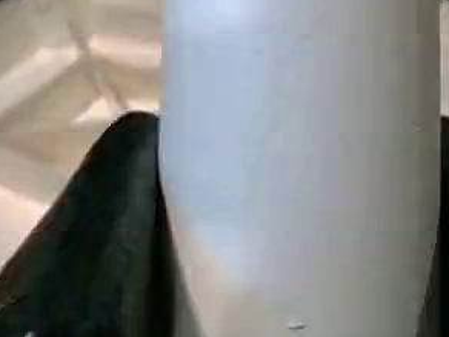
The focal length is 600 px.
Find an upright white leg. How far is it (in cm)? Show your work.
Position in the image: (299, 66)
Endpoints: (163, 83), (439, 83)
Size in pixels = 439 - 163 = 276 px
Physical size ≈ 3.8 cm
Depth = focal length × physical size / size in pixels = 600 × 3.8 / 276 = 8.3 cm
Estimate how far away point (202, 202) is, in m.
0.079
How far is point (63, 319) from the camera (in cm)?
6.1
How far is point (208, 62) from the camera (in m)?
0.080
